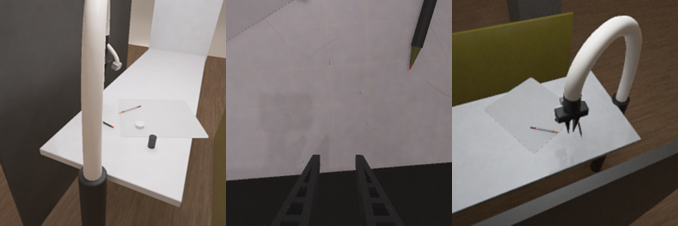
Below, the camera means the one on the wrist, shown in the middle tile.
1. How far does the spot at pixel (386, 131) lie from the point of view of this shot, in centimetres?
The depth is 24.7 centimetres.
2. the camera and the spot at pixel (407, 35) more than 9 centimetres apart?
Yep
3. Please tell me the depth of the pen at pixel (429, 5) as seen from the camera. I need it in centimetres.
The camera is 19.9 centimetres from the pen at pixel (429, 5).
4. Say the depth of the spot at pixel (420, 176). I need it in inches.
Roughly 24.1 inches from the viewpoint.
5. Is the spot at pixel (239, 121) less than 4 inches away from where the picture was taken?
Nope
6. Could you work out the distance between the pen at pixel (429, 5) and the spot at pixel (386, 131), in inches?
They're about 4.6 inches apart.
